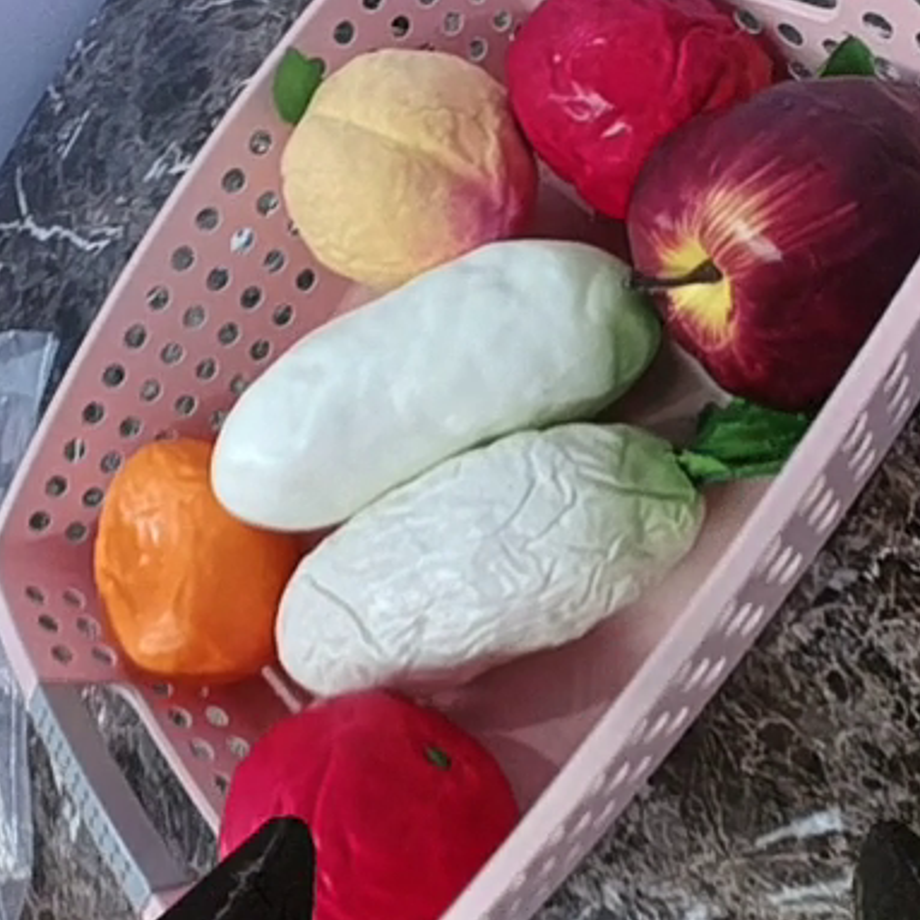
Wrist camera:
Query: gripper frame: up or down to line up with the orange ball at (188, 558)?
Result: down
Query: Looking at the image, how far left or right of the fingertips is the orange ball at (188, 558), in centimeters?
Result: left by 11.4 centimeters
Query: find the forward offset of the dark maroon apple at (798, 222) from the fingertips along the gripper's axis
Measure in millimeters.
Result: around 90 millimeters
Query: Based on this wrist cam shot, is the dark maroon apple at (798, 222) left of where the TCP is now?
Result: no
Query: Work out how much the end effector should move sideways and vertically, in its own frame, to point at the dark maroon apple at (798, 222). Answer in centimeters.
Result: right by 4.0 centimeters and up by 6.2 centimeters
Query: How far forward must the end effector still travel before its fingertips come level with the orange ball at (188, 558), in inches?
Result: around 4.7 inches
